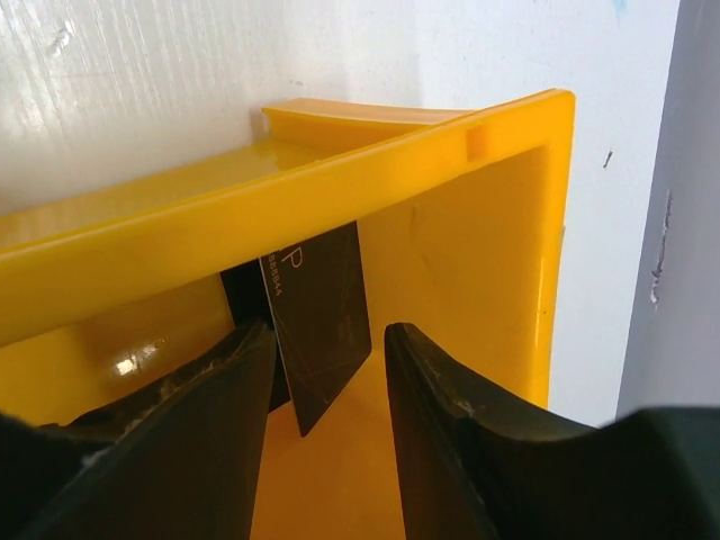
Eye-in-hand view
Checking: how far is pixel 276,394 from my camera right now in mm? Leave out the unit.
=> 170
When you look at this picture and think about how far things are from the camera, which would you say is nearer, pixel 142,353 or pixel 129,63?
=> pixel 129,63
nearer the camera? pixel 456,503 or pixel 365,383
=> pixel 456,503
Find which of pixel 424,404 and pixel 214,236 lies farther from the camera.
=> pixel 424,404
